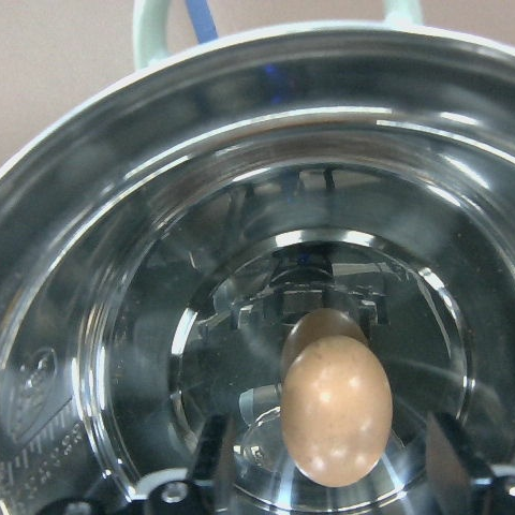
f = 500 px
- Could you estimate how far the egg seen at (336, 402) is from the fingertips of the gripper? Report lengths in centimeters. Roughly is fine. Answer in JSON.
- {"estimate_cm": 2}
